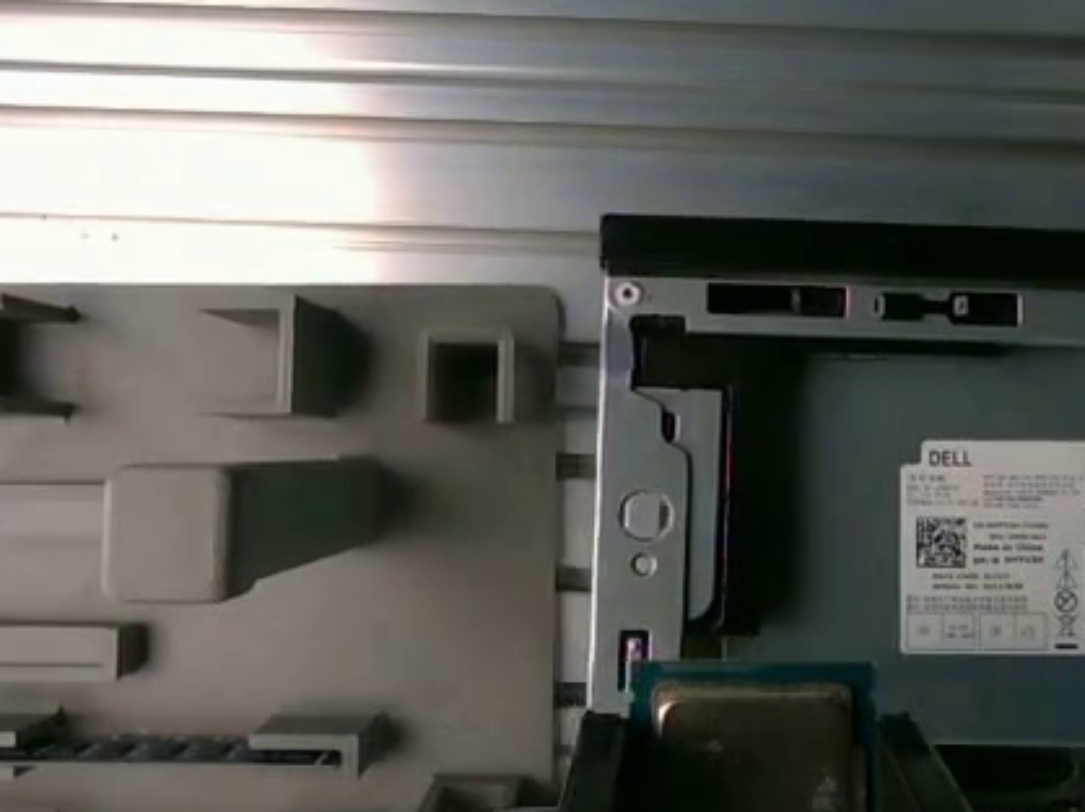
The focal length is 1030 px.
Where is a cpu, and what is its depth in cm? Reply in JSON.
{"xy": [754, 789], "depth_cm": 15.3}
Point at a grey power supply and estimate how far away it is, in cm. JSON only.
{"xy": [1044, 556], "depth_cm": 20.6}
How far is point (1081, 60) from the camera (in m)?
0.377
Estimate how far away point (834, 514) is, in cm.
20.5
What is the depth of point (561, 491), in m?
0.363
